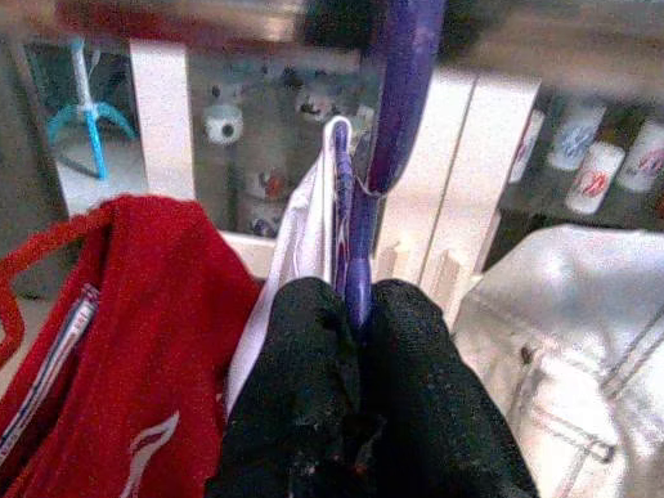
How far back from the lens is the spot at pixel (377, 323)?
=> 3.2 in
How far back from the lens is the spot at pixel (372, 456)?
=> 2.6 in
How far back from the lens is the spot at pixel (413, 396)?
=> 2.7 in
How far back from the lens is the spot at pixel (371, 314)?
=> 3.3 in
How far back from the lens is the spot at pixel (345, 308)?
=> 3.3 in
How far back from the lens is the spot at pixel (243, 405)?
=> 2.6 in
